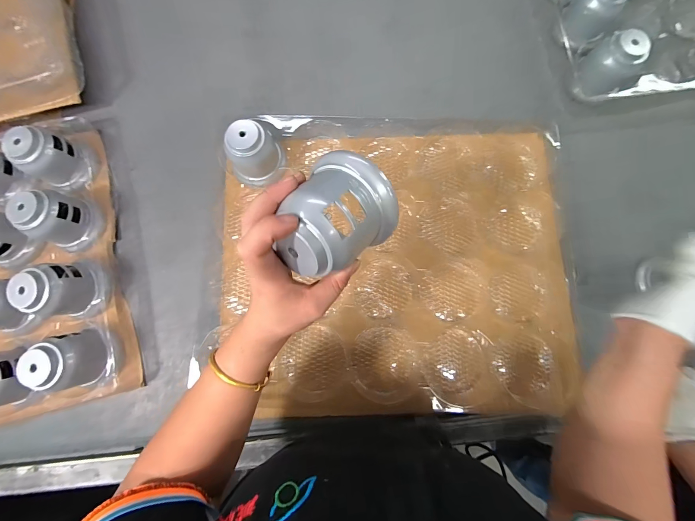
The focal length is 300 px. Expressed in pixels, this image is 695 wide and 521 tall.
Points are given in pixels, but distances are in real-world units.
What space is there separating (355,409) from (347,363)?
6.6 centimetres

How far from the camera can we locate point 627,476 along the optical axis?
0.280 metres

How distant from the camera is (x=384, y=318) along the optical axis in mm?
477

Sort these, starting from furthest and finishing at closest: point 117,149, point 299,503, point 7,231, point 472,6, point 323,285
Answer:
point 472,6
point 117,149
point 7,231
point 323,285
point 299,503

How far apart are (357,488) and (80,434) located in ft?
1.610

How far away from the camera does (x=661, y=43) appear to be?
56.1 centimetres

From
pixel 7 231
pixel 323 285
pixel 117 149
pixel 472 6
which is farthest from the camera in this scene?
pixel 472 6

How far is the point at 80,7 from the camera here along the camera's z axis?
577mm

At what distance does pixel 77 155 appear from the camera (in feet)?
1.594

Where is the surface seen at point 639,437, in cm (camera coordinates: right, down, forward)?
(27.4, 16.6, 28.3)

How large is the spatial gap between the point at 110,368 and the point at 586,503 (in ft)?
1.941

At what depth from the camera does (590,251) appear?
0.505 metres

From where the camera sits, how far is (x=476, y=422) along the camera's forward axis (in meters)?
0.460

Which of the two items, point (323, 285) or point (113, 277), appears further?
point (113, 277)

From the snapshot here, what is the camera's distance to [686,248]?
0.288m

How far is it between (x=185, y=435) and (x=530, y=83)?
2.440 feet

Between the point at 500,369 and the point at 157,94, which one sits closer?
the point at 500,369

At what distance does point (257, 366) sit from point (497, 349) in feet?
1.220

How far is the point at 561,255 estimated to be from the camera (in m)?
0.486

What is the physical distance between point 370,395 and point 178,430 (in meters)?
0.267

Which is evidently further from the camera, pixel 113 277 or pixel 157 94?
pixel 157 94

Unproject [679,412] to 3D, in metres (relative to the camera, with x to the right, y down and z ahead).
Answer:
(0.483, 0.222, 0.439)

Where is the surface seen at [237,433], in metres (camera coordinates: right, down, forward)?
(-0.106, 0.167, 0.290)
